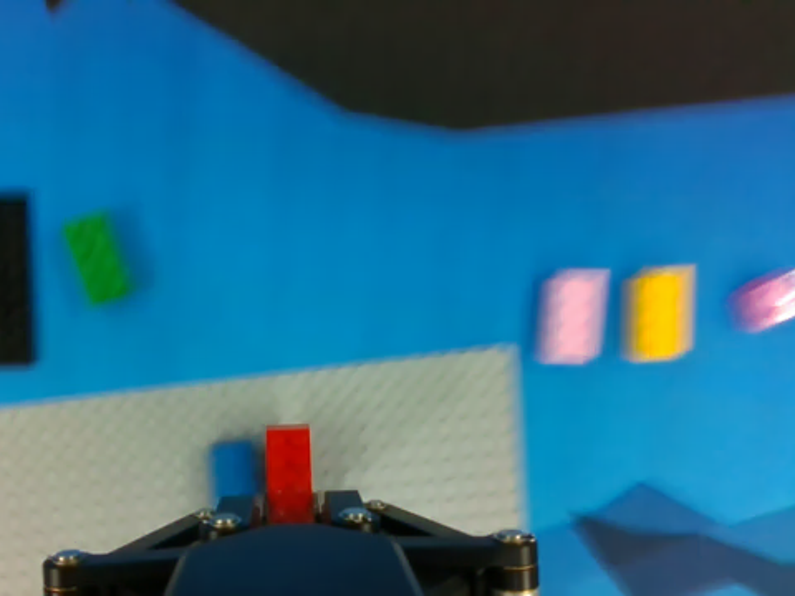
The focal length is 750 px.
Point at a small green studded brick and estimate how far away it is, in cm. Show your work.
Position in the image: (86, 232)
Edges: (83, 219), (114, 299)
Size in pixels = √((114 − 83)² + (299 − 219)²) = 86 px
Actual size ≈ 3.1 cm
Depth = focal length × actual size ÷ size in pixels = 750 × 3.1 ÷ 86 = 27.0 cm
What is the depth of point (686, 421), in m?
0.299
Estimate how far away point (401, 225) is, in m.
0.287
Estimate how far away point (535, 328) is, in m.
0.293
